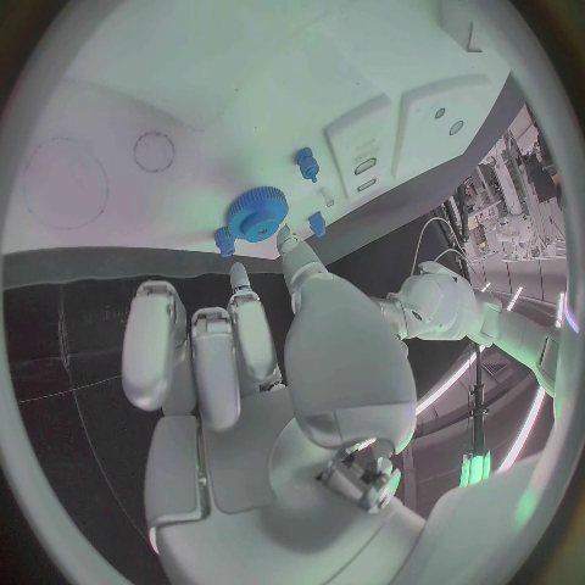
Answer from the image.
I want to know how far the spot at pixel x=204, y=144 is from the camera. Its depth is about 7.5 cm.
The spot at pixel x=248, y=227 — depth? 14.9 cm from the camera.
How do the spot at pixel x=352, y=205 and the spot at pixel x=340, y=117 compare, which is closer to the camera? The closer one is the spot at pixel x=340, y=117.
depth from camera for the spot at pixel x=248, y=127 Roughly 7.7 cm.
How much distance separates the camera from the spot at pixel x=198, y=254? Around 19.8 cm.
